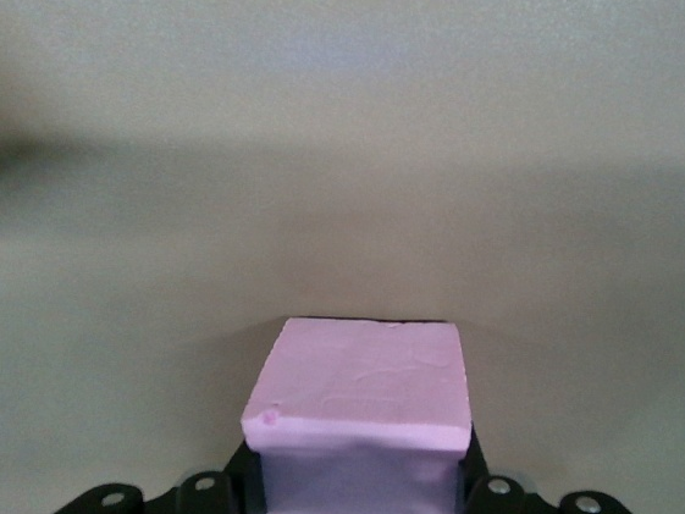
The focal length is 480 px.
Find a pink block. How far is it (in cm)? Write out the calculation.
Position in the image: (357, 419)
Edges: (247, 441), (468, 441)
Size in the image = 468 - 247 = 221 px
Actual size ≈ 5.8 cm
Distance = focal length × actual size / size in the image = 480 × 5.8 / 221 = 12.6 cm
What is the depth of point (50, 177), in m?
0.16
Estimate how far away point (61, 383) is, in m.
0.19
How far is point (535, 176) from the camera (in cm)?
15.7
